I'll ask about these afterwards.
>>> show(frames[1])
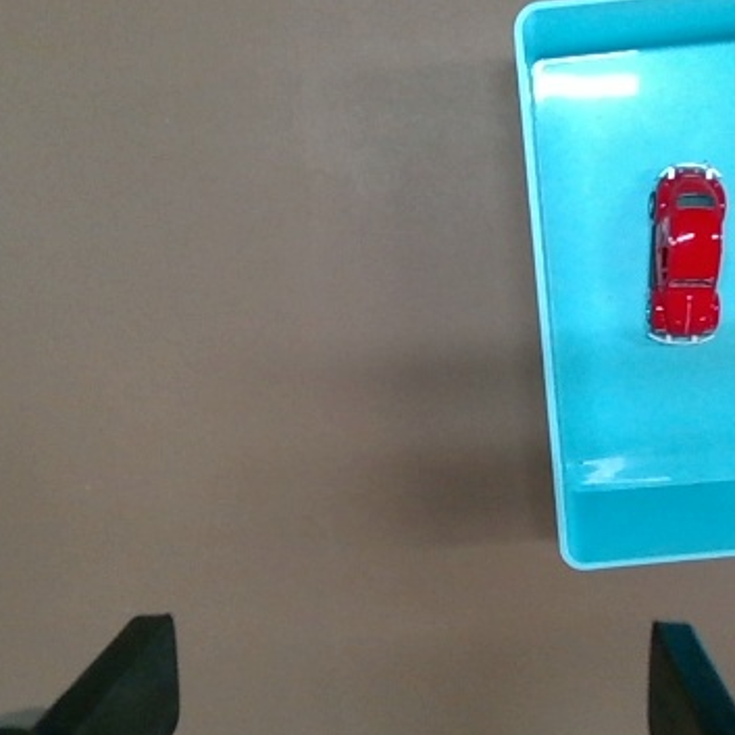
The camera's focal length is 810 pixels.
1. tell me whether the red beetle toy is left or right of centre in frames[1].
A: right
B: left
A
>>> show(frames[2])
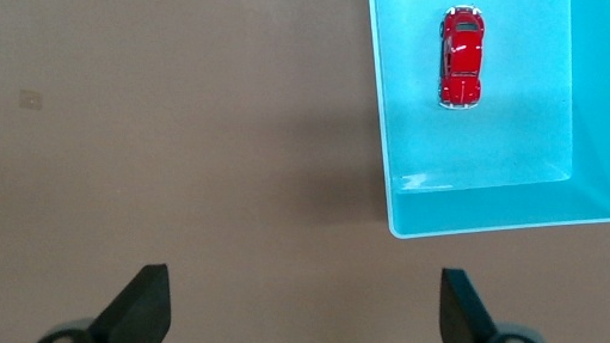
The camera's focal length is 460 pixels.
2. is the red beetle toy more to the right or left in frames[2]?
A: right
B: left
A
